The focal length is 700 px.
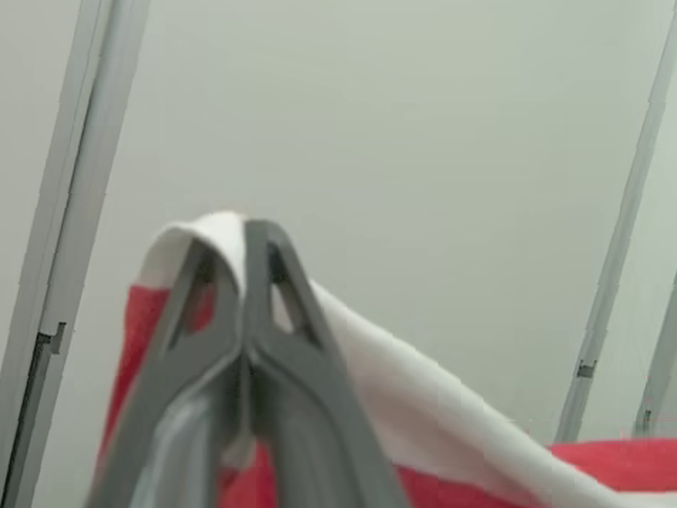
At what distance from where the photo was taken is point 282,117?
82.6 centimetres

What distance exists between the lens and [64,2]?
62.5 cm

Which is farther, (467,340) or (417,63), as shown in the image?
(467,340)

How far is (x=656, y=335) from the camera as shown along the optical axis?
1.269 metres

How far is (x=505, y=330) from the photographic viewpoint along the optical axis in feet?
3.966

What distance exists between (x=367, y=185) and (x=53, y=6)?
1.534 ft

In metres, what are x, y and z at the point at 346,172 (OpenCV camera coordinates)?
(0.009, -0.106, 0.912)

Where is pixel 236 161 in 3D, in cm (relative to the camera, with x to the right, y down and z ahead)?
(-11.9, -10.8, 80.1)

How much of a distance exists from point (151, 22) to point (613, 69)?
0.874m

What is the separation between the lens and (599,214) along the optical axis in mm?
1313

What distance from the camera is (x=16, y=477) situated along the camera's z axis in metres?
0.730

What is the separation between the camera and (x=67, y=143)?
2.176 ft

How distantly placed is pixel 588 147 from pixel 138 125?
834 millimetres

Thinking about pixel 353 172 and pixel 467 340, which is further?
pixel 467 340

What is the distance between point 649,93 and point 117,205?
1041 millimetres

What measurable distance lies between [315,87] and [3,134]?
1.238 feet

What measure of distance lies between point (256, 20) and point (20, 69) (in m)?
0.275

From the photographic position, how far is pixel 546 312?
4.176 ft

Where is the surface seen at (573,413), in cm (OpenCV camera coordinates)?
(43.2, 29.3, 138.3)

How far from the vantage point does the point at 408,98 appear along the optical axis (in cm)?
95.5
